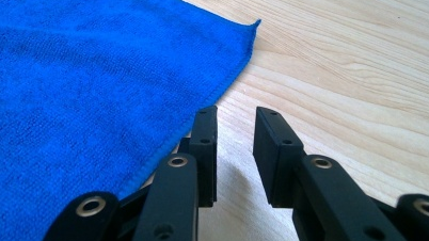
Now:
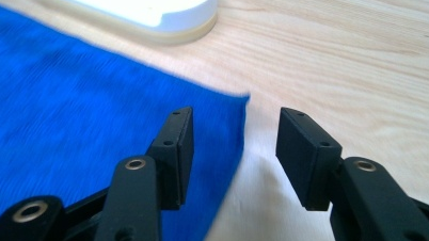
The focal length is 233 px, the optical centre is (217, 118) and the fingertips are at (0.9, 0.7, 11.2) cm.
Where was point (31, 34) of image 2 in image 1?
out of view
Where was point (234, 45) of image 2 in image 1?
[251, 1]
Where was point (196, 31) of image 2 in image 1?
out of view
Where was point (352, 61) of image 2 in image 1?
[339, 23]
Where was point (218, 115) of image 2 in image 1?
[235, 37]
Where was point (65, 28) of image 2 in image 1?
out of view
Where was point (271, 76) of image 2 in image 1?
[276, 23]
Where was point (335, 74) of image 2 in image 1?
[325, 29]
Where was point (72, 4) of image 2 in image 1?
out of view
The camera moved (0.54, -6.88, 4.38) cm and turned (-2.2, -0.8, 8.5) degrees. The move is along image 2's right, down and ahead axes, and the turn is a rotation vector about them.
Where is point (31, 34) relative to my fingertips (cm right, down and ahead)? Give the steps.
Same point in image 1: out of view, so can't triangulate
Depth ≈ 17.5 cm
Right of the camera ≈ -14.1 cm
Down from the camera ≈ -6.4 cm
Offset = (right, down, depth) - fingertips = (-14.1, -6.4, 17.5) - (0.9, 0.7, 11.2) = (-15.0, -7.1, 6.3) cm
Would the fingertips close on that exact spot? no
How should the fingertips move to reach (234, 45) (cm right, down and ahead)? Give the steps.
Same point in image 1: (251, 1)
Lens distortion: small
Corrected for the turn = (251, 1) rotated by (2.2, 0.8, -8.5) degrees = (236, -15)
Shift in y = -15 - 45 = -60 px
Pixels from centre = -15 - 118 = -133 px
Depth = (focal length × move down - pixels from centre × move ahead) / shift = (233 × (-6.88) - (-133) × 4.38) / (-60) = (-1603.04 - (-582.54)) / (-60) = -1020.5 / (-60) = 17.0 cm
Right of the camera = (x - centre x) × depth / focal length = (234 - 217) × 17.0 / 233 = 1.2 cm
Down from the camera = (y - centre y) × depth / focal length = (45 - 118) × 17.0 / 233 = -5.3 cm
Offset = (right, down, depth) - fingertips = (1.2, -5.3, 17.0) - (0.9, 0.7, 11.2) = (0.3, -6.0, 5.8) cm
Would the fingertips close on that exact spot? no
